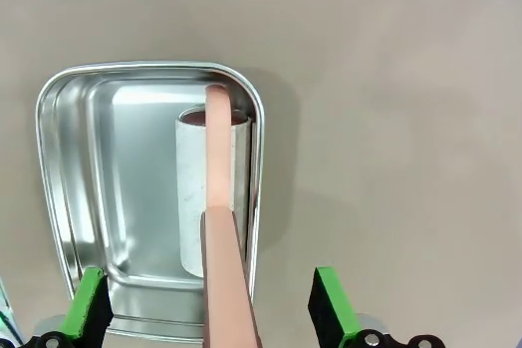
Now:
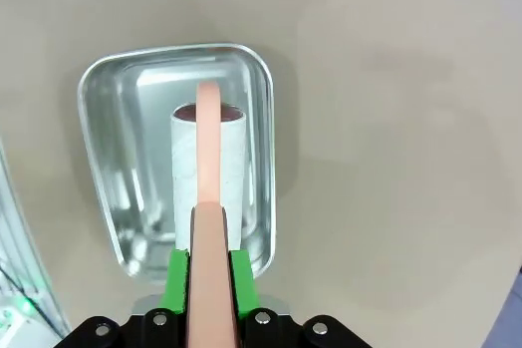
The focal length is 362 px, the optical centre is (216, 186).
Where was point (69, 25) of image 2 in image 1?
[44, 28]
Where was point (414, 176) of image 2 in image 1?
[421, 234]
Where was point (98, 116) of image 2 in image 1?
[60, 134]
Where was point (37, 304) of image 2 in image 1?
[7, 318]
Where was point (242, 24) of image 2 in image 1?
[237, 42]
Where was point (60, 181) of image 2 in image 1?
[23, 201]
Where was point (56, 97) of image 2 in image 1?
[24, 107]
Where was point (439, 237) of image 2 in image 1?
[441, 301]
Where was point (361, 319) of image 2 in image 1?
out of view
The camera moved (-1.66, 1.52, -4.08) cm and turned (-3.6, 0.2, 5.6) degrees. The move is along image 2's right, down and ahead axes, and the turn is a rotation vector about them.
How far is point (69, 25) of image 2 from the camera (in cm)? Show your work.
Same point in image 1: (44, 28)
Lens distortion: too large to triangulate
Depth ~ 25.6 cm
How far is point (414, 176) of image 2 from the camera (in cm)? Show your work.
Same point in image 1: (421, 234)
Lens distortion: too large to triangulate
Depth ~ 30.4 cm
